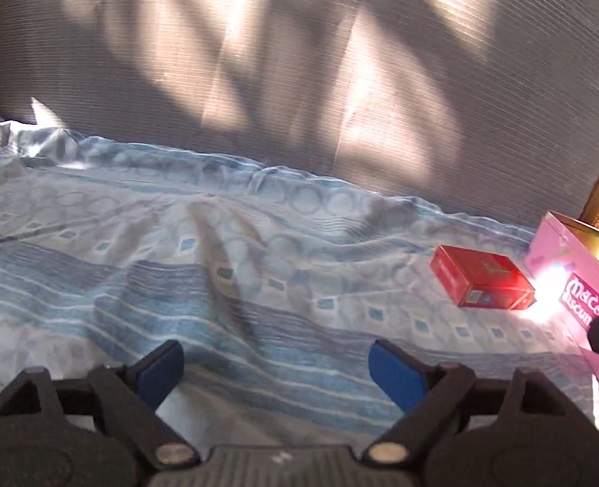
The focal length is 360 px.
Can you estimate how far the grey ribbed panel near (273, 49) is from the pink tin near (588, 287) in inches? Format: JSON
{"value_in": 14.6}
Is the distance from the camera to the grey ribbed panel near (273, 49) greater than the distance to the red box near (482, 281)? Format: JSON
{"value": true}
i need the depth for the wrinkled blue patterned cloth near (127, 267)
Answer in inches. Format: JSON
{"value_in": 7.9}
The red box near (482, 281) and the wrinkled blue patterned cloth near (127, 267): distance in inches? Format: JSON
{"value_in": 10.1}
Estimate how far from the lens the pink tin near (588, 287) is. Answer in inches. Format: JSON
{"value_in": 9.9}
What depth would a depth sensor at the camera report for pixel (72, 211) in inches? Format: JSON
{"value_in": 9.9}
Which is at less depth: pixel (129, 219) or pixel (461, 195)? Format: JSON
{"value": "pixel (129, 219)"}
